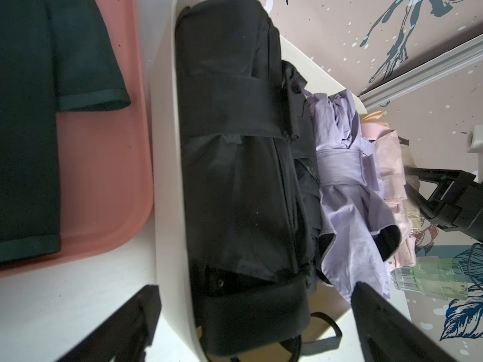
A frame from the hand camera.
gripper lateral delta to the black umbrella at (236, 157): 0.4 in to the left
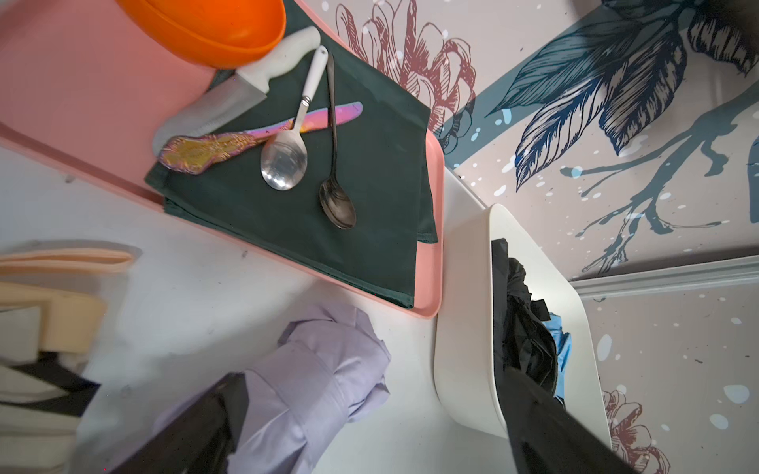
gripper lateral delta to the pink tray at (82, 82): 6.9 in to the left
